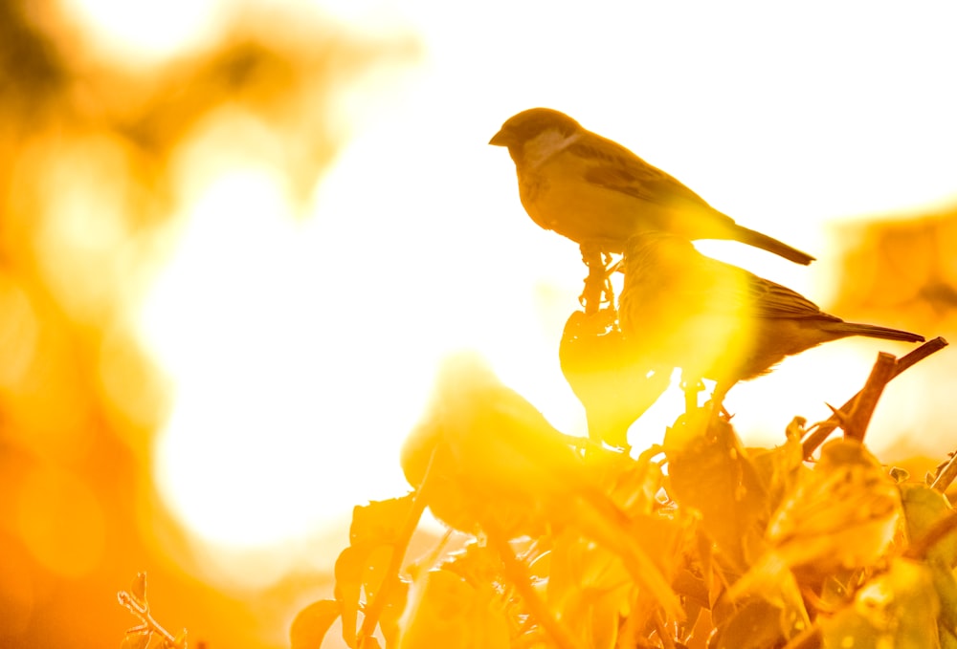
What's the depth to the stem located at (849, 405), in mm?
~630 millimeters

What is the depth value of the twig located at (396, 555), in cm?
~60.0 centimeters

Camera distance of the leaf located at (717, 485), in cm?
~61.8 centimeters

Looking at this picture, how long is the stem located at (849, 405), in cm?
~7.9 centimeters

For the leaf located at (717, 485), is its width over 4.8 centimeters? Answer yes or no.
no

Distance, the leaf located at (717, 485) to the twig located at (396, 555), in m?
~0.140 meters

